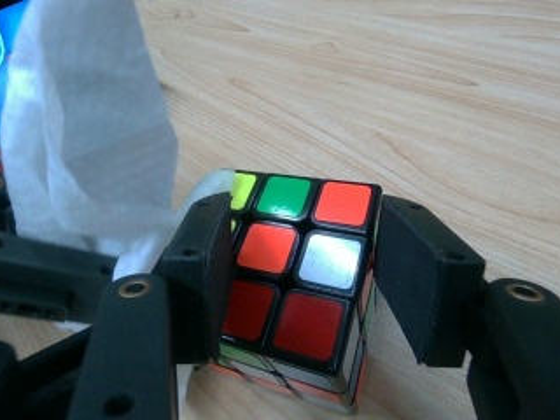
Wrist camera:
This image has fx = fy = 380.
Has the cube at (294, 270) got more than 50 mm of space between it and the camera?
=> Yes
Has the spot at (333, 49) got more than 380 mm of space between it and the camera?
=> No
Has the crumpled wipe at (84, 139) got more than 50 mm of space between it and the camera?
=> Yes
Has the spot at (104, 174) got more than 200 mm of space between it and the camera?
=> No
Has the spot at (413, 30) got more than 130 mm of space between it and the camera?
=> Yes
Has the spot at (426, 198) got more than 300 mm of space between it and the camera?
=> No
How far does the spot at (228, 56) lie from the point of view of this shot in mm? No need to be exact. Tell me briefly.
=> Close to 284 mm.
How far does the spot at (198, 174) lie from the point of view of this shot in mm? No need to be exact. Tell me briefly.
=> It's about 214 mm away.
